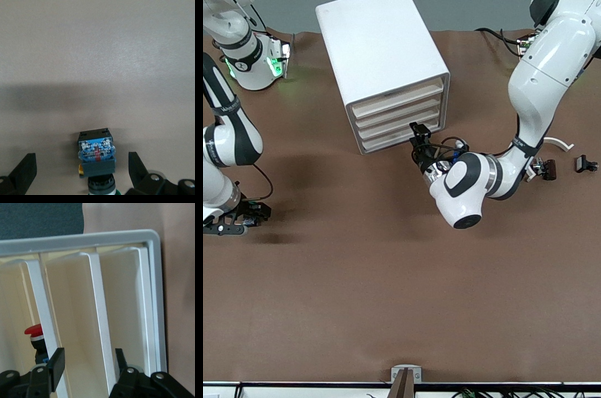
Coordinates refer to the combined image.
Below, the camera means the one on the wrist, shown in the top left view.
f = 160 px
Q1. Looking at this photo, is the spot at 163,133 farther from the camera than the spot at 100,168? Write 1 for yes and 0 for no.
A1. 1

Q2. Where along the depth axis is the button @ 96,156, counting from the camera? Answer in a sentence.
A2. The range from the camera to the button @ 96,156 is 14.3 cm.

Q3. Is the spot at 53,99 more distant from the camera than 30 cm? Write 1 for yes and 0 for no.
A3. 0

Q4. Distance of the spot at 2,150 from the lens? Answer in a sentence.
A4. Along the camera's viewing axis, the spot at 2,150 is 17.0 cm out.

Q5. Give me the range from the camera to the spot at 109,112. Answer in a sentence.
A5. The estimated depth of the spot at 109,112 from the camera is 17.0 cm.

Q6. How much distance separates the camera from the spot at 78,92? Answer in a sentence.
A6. The spot at 78,92 appears at a camera distance of 16.6 cm.

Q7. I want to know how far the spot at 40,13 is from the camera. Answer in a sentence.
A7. The camera sees the spot at 40,13 at a depth of 15.4 cm.

